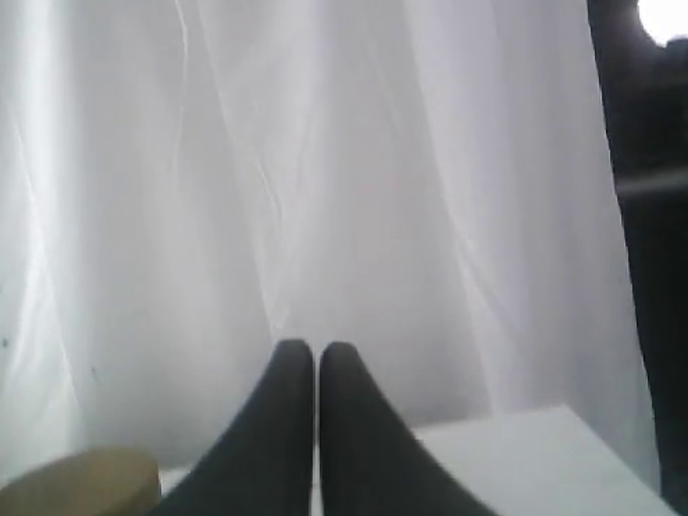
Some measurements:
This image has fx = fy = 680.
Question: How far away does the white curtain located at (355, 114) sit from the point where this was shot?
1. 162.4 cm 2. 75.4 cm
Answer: 2

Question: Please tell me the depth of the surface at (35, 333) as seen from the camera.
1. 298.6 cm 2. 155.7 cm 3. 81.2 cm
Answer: 3

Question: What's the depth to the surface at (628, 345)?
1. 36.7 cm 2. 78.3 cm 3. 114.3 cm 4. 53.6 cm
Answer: 2

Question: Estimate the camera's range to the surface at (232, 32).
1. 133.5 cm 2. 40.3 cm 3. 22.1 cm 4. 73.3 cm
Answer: 4

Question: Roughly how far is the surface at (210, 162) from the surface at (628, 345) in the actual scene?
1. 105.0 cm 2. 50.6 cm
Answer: 2

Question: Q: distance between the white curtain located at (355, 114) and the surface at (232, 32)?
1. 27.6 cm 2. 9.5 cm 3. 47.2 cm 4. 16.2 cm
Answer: 4

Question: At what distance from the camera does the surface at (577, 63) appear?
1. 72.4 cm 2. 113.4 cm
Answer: 1

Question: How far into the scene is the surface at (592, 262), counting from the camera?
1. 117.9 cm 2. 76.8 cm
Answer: 2

